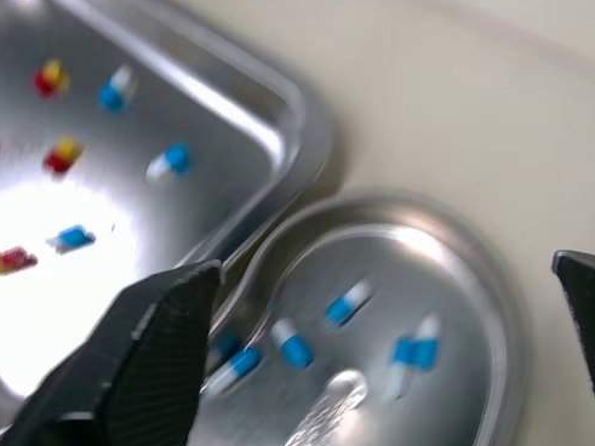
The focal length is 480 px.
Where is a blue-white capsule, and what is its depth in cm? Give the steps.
Pixel: (293, 348)
Endpoints: (277, 321), (306, 365)
Apparent span = sqrt((306 - 277)^2 + (365 - 321)^2) = 53 px
Actual span ≈ 2.1 cm
Depth = focal length * actual span / apparent span = 480 * 2.1 / 53 = 19.0 cm
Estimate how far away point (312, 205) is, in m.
0.196
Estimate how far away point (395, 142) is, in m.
0.220
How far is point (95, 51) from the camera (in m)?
0.277
